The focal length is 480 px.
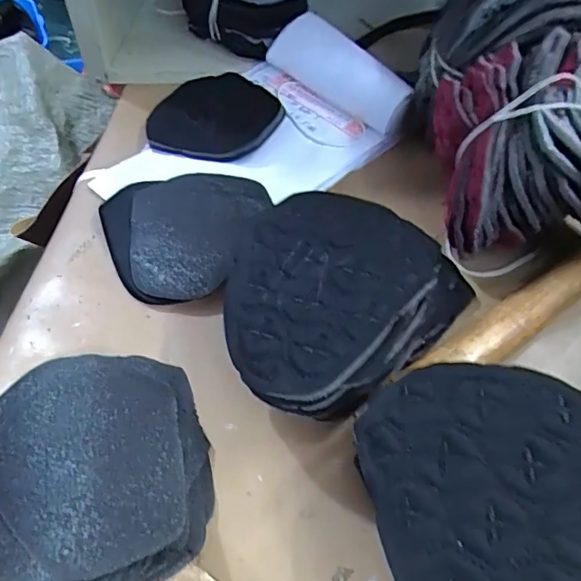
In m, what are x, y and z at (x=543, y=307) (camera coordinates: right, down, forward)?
(0.133, 0.011, 0.279)

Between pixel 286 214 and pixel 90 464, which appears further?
pixel 286 214

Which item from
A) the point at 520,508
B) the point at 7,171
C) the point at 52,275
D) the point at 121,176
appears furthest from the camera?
the point at 7,171

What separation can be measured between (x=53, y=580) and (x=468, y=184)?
0.901ft

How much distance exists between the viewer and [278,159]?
0.365 m

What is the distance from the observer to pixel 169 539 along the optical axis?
0.598ft

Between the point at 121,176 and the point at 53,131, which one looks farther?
the point at 53,131

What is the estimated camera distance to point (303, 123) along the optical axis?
0.385m

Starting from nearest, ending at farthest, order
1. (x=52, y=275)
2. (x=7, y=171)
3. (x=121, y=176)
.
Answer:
(x=52, y=275) < (x=121, y=176) < (x=7, y=171)

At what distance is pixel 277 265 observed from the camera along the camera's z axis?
0.242 meters

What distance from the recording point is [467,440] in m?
0.191

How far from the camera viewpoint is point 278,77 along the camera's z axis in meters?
0.414

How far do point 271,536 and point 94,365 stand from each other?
5.13 inches

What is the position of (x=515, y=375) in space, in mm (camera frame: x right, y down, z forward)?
(89, 36, 206)

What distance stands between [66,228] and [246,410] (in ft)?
0.609

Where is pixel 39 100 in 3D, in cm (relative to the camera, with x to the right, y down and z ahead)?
(-40.7, -30.2, 76.5)

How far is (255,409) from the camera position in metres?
0.254

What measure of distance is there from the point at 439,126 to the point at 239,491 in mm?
242

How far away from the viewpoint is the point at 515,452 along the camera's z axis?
0.186 metres

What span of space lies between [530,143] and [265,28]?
0.250 meters

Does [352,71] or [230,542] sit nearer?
[230,542]

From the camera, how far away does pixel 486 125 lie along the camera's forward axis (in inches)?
11.18

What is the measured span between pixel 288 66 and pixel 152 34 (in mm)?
144
